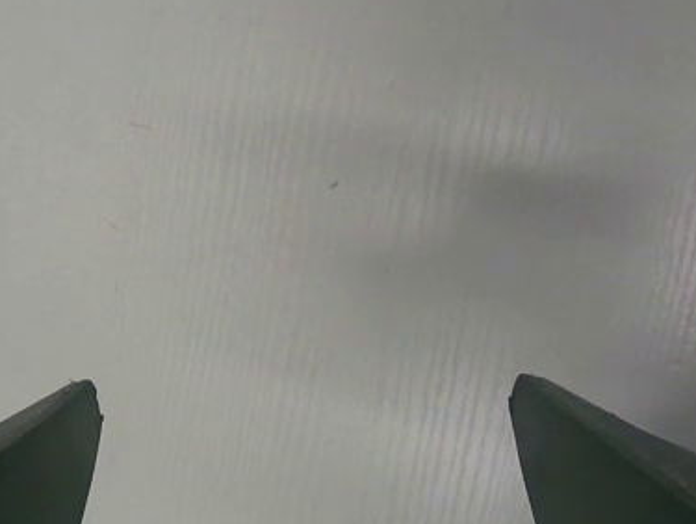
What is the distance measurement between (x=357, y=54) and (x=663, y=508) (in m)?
0.205

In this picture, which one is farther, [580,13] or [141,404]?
[141,404]

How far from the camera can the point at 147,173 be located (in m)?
0.293

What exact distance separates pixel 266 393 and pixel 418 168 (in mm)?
108

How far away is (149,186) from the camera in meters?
0.294

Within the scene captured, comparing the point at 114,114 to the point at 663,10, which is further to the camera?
the point at 114,114

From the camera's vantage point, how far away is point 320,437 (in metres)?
0.285

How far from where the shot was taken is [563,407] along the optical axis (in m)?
0.124

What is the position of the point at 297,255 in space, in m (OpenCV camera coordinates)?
(-0.020, -0.002, 0.278)

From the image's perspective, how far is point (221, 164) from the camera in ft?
0.927

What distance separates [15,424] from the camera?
0.114 meters

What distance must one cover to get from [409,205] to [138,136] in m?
0.115

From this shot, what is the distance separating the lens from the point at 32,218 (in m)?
0.314

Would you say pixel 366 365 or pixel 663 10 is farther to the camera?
pixel 366 365

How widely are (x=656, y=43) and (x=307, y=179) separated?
4.84 inches

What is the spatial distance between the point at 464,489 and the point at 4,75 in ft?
0.844

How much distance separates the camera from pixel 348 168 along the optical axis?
0.267 metres

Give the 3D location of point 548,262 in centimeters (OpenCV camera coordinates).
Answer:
(6.7, 0.1, 24.9)

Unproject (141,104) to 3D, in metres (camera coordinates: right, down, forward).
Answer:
(-0.083, -0.063, 0.290)

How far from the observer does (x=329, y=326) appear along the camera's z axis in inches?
10.91

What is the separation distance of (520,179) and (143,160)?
148 mm
